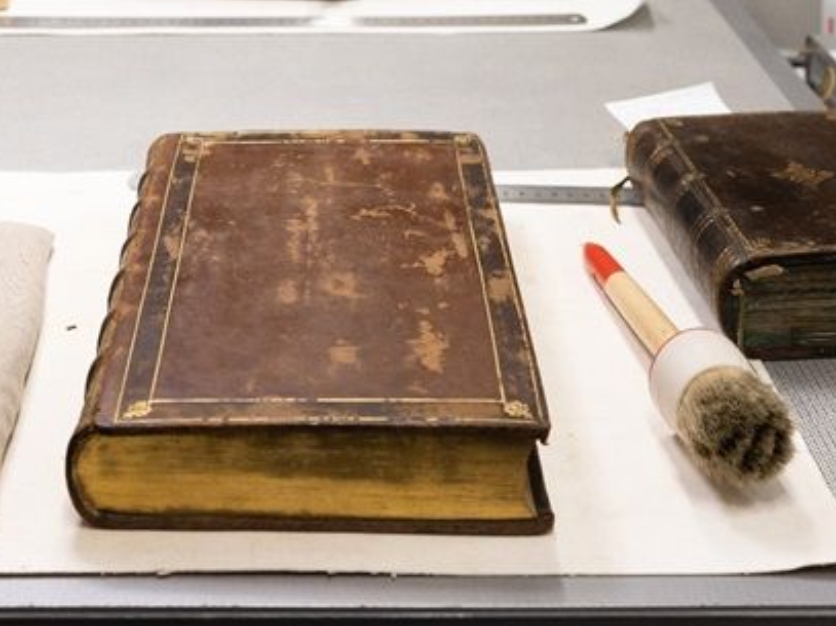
As the crow flies, the ruler on table near (266, 19) to the dark brown book near (313, 345) is 2 feet.
The actual distance between the white paper mat near (204, 13) and the point at (42, 140) is close to 1 foot.
From the look of it, the dark brown book near (313, 345) is 5 feet from the camera.
From where the picture was taken, the point at (621, 356) is about 5 feet away.
The camera is separated from the white paper mat near (204, 13) by 7 feet.
The depth at the ruler on table near (266, 19) is 7 feet.
Between the point at (241, 214) and the point at (42, 140), the one more in the foreground is the point at (241, 214).
